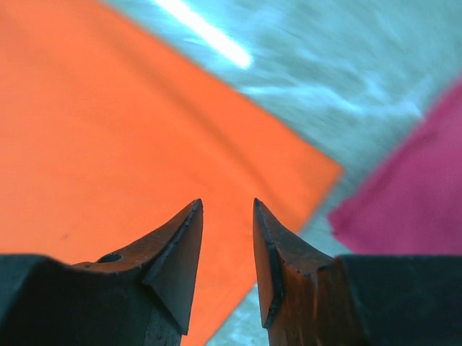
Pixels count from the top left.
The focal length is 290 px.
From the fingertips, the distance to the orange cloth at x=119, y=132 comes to 16.4 cm.
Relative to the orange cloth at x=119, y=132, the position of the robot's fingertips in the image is lower.
